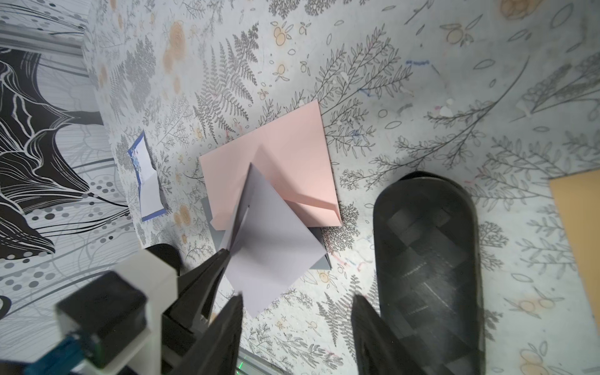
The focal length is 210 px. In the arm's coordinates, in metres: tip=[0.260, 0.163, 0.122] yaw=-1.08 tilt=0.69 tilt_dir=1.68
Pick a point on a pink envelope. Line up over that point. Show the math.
Pink envelope: at (284, 147)
Where the gripper would land: (376, 227)
Error right in the picture ≈ -0.099 m
Error up in the picture ≈ 0.059 m
Picture right, in the arm's axes = (cos(yaw), sin(yaw)) = (cos(-1.08), sin(-1.08)) = (0.471, -0.882)
Picture up, in the arm's axes = (-sin(yaw), cos(yaw)) = (0.882, 0.471)
Move = error right × picture right + error up × picture up = -0.099 × (0.471, -0.882) + 0.059 × (0.882, 0.471) = (0.005, 0.115) m
New position = tip + move = (0.260, 0.163) + (0.005, 0.115) = (0.265, 0.278) m
Length of the move = √(0.005² + 0.115²) = 0.115 m
Already lined up (within 0.02 m)? 0.115 ≥ 0.02, so no
